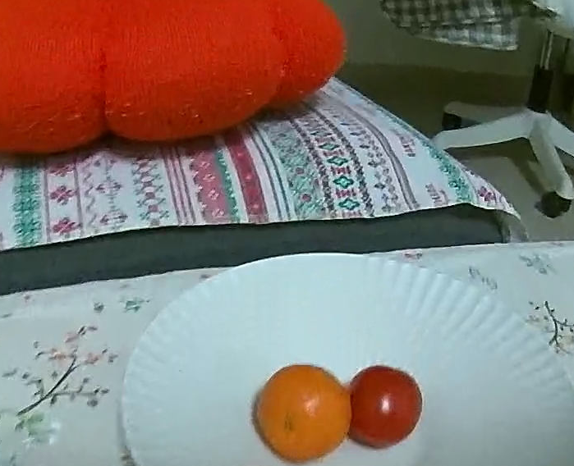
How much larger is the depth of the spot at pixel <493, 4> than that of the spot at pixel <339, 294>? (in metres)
0.728 meters
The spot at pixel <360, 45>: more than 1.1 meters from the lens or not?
yes
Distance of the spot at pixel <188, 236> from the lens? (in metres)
0.395 meters
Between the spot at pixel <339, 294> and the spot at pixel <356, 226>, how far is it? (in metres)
0.106 meters
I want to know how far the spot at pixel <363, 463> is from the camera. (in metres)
0.266 meters
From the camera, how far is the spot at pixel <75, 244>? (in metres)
0.372 meters
